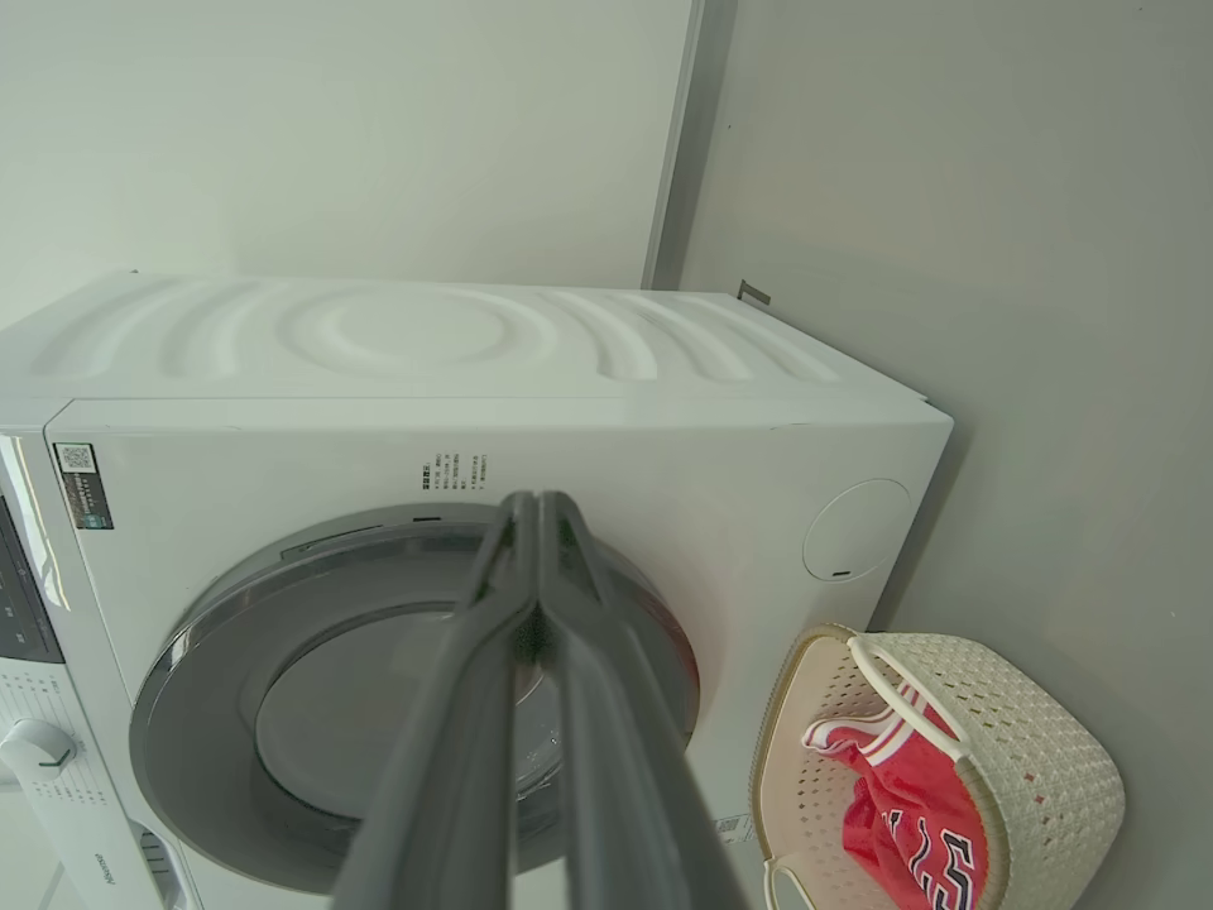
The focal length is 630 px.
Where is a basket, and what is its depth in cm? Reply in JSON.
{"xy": [1035, 769], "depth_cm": 37.8}
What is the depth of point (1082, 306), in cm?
42.5
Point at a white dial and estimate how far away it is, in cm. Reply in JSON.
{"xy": [36, 747], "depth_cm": 49.2}
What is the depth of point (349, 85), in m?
0.819
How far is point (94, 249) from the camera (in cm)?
86.6
